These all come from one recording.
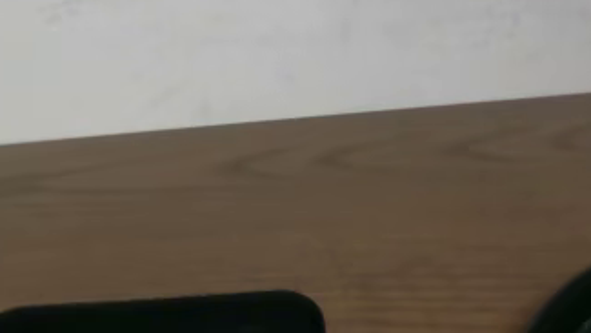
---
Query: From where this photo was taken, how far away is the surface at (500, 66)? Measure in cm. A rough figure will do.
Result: That's 61 cm.
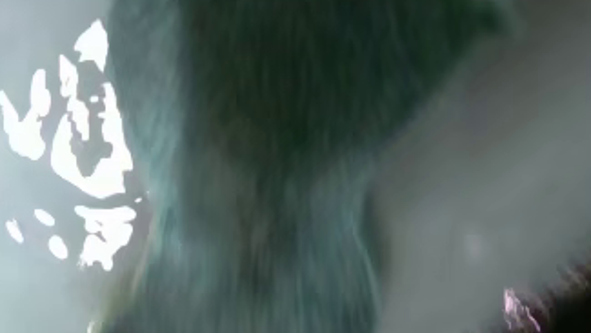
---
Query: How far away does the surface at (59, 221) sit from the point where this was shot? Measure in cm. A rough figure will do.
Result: 15 cm or so.
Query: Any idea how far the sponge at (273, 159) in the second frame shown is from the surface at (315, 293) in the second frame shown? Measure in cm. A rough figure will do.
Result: 3 cm
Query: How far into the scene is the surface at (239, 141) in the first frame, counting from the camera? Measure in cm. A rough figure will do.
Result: Its depth is about 58 cm.
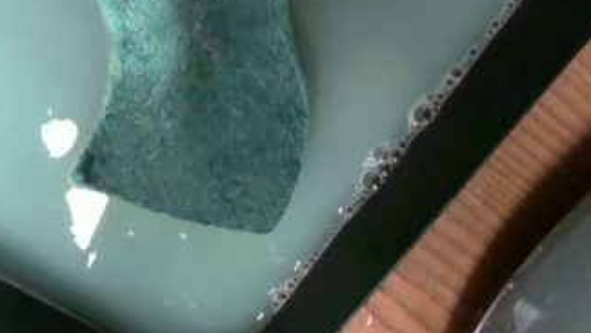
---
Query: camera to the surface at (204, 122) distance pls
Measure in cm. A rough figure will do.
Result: 17 cm.
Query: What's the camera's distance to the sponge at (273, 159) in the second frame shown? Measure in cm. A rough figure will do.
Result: It's roughly 12 cm from the lens.
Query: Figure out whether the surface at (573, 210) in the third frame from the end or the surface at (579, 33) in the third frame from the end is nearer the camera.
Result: The surface at (573, 210) in the third frame from the end.
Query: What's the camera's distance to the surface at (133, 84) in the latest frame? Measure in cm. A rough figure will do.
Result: Somewhere near 17 cm.
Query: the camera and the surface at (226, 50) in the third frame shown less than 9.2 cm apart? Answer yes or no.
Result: No
